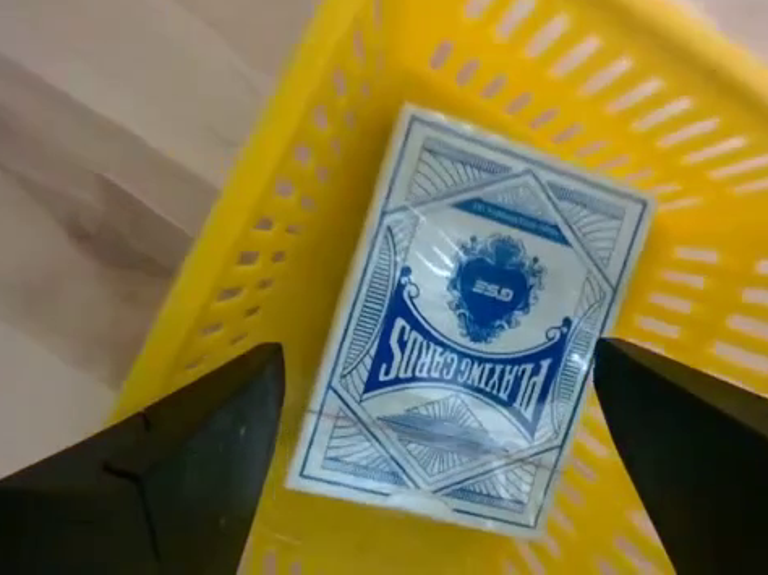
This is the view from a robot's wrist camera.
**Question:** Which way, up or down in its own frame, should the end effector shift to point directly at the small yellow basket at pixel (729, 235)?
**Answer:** up

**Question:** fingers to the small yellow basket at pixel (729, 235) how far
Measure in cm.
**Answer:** 7.6 centimetres

